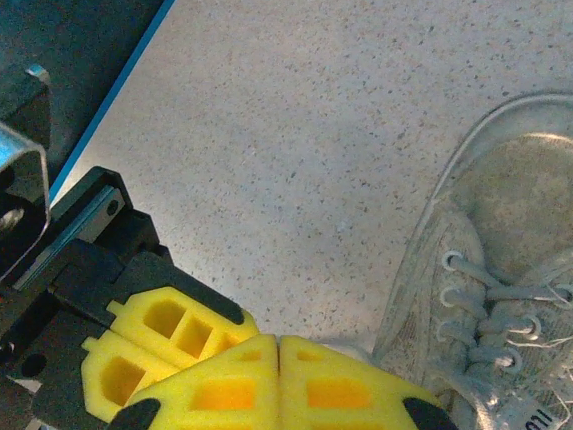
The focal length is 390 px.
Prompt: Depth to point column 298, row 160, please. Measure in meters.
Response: 0.306 meters.

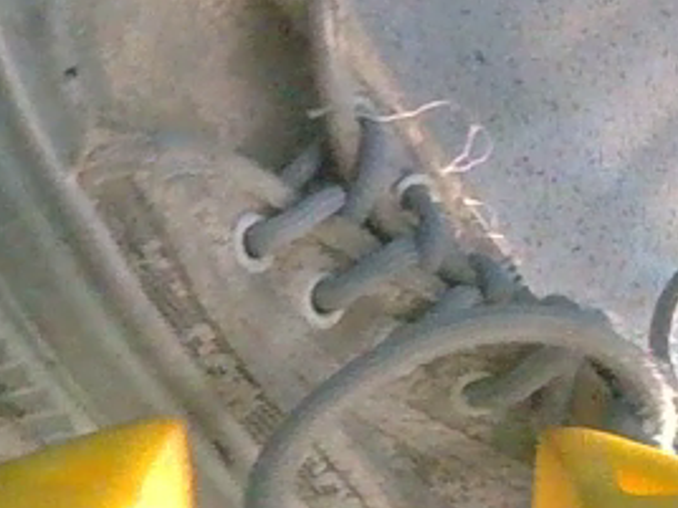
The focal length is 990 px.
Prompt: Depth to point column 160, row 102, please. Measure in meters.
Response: 0.159 meters.

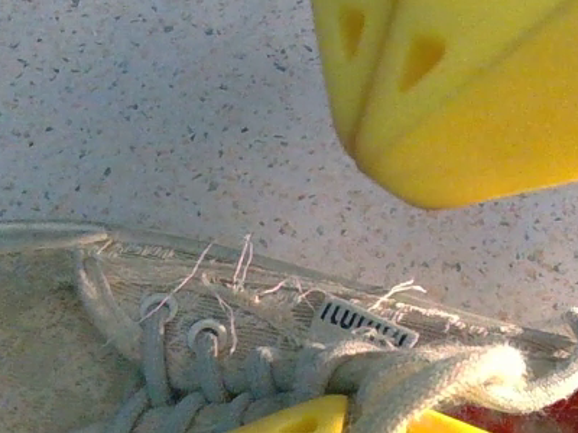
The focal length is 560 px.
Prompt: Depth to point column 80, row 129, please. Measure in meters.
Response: 0.225 meters.

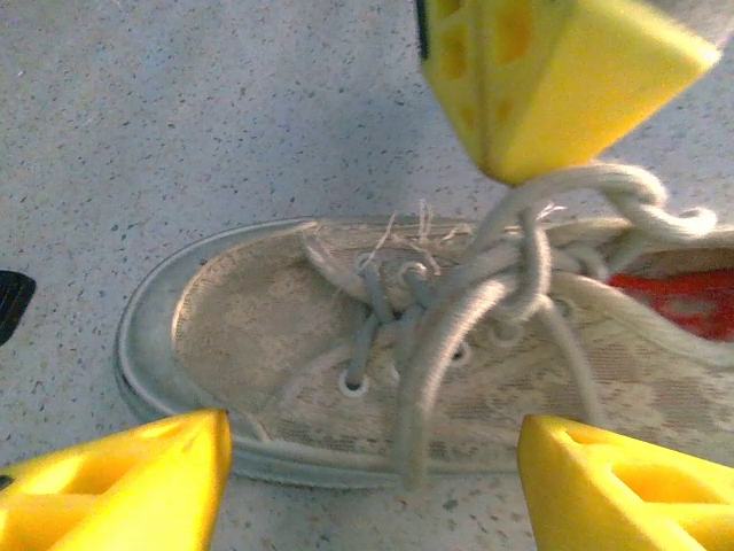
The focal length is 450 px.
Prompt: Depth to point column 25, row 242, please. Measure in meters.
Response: 0.237 meters.

